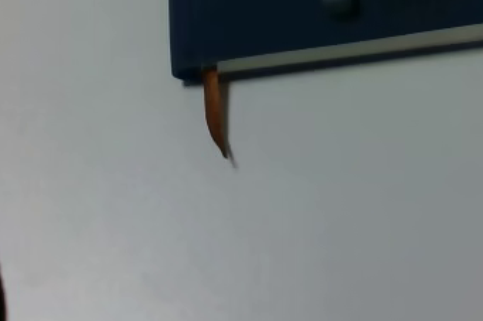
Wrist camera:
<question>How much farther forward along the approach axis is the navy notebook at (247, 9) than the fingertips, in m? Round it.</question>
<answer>0.28</answer>
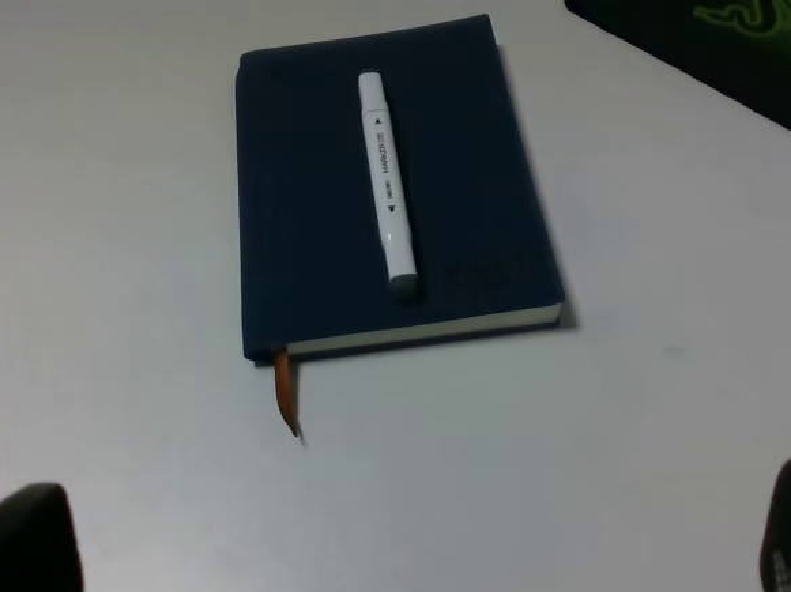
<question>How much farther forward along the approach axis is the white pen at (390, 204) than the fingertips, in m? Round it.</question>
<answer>0.30</answer>
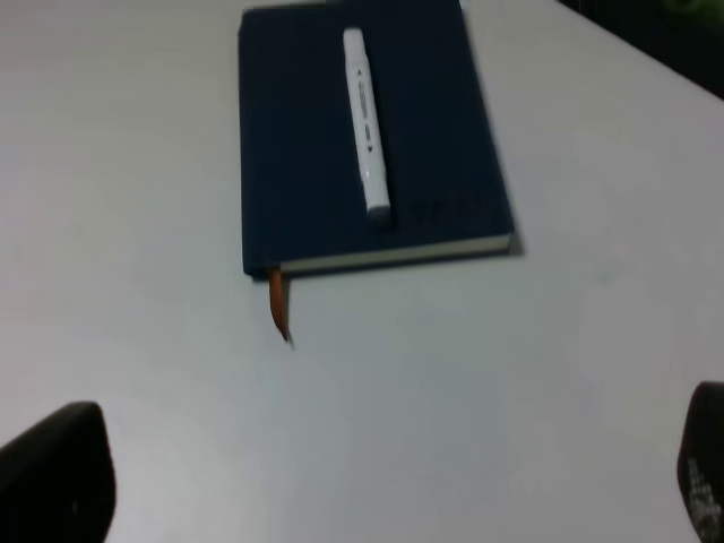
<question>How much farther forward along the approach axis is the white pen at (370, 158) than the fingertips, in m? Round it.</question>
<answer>0.29</answer>
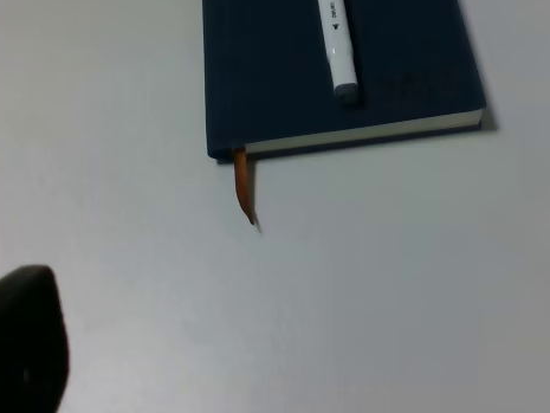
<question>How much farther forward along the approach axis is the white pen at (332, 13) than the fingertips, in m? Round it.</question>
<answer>0.31</answer>
